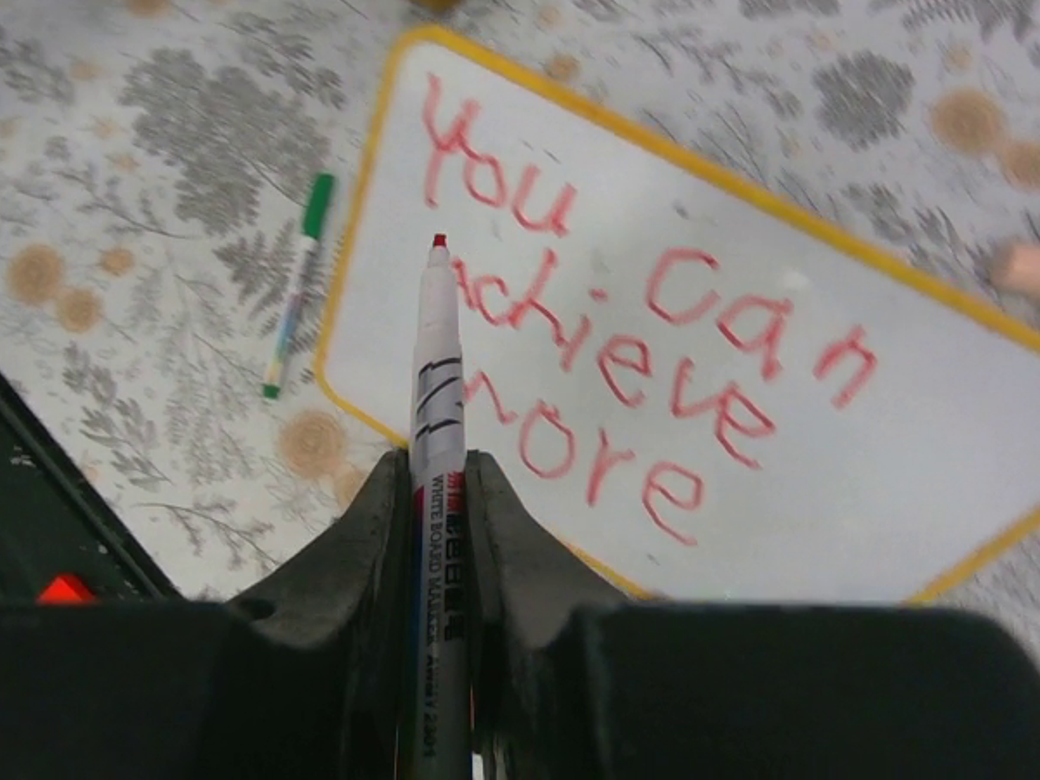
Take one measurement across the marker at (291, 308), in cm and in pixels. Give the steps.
True span ~ 14.1 cm
Endpoints: (269, 399), (325, 174)
Span in the image = sqrt((325 - 269)**2 + (399 - 174)**2) = 232 px
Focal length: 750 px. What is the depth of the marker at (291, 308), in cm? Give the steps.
Depth = focal length * true span / span in the image = 750 * 14.1 / 232 = 45.6 cm
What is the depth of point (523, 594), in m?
0.077
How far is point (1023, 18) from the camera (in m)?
0.440
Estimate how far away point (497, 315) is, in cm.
33.8
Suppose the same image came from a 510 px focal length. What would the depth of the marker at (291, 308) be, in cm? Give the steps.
Depth = focal length * true span / span in the image = 510 * 14.1 / 232 = 31.0 cm
